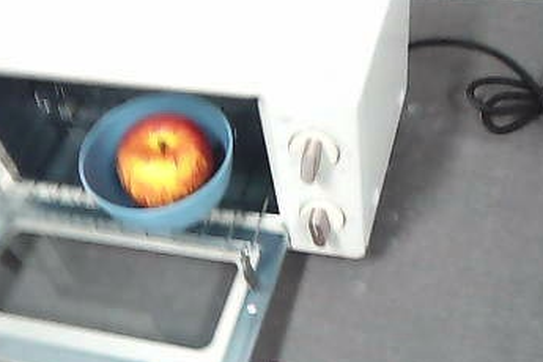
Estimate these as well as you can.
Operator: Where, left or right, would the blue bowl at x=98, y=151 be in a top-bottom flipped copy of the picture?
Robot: left
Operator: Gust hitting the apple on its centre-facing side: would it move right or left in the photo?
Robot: left
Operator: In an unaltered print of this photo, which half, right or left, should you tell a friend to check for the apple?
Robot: left
